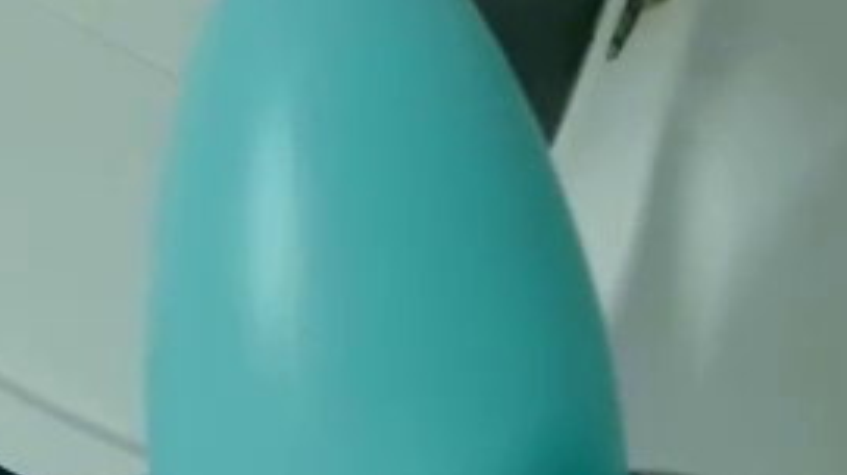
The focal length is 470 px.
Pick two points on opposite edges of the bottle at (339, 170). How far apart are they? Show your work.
Physical span ≈ 6.1 cm
Edge pixels: (160, 194), (541, 145)
Span in the image = √((541 − 160)² + (194 − 145)²) = 384 px
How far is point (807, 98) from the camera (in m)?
0.226
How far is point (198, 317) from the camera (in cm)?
6.4
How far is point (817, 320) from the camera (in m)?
0.180
